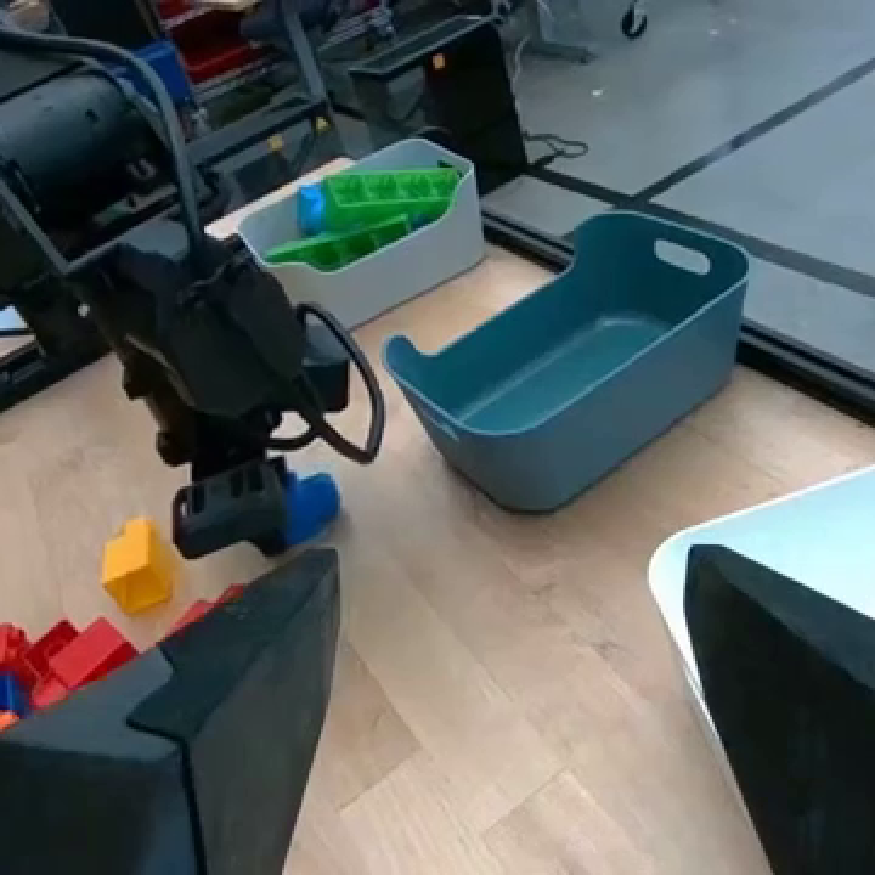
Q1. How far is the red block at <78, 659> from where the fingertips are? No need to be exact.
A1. 16 in.

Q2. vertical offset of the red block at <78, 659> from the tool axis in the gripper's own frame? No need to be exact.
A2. 8 in down.

